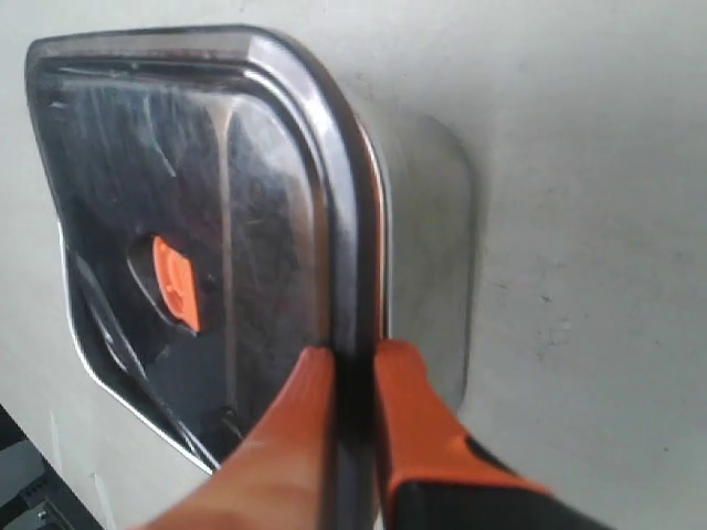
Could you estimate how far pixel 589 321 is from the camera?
16.2 cm

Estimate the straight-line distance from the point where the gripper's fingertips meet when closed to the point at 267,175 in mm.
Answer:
57

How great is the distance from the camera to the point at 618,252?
0.503ft

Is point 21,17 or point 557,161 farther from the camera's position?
point 21,17

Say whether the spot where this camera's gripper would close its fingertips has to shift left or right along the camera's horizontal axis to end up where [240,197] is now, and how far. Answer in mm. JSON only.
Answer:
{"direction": "left", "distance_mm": 30}

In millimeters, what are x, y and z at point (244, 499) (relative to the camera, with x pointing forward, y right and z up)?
(63, -13, -27)

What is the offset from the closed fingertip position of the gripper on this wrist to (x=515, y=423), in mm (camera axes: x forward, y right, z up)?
(66, 50, -21)

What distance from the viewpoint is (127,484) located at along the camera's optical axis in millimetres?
435

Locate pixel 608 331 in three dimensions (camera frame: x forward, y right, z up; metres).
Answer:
(0.159, 0.071, -0.021)

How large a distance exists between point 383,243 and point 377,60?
10.8 cm

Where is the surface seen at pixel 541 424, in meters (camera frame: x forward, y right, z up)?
(0.180, 0.058, -0.053)

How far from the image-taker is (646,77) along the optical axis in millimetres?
140

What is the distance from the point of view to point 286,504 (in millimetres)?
65

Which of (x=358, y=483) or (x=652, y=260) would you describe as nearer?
(x=358, y=483)

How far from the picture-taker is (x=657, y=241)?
146mm

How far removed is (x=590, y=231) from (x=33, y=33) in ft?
1.399

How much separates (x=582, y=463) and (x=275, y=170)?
13.1cm

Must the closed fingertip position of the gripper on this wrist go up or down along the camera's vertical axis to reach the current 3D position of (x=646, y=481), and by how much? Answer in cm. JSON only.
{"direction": "down", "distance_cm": 3.0}

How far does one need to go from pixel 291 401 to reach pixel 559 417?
0.371 feet

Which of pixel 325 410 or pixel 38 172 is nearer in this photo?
pixel 325 410

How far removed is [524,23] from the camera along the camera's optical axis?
15.9cm

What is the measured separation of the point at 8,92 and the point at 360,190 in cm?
48.8

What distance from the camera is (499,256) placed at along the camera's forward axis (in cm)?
17.7

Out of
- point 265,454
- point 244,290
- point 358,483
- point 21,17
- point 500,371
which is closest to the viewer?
point 265,454

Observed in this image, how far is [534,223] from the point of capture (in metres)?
0.167

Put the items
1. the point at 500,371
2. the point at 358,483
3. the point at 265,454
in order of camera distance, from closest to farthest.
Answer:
the point at 265,454 → the point at 358,483 → the point at 500,371

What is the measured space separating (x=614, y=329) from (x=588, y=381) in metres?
0.019
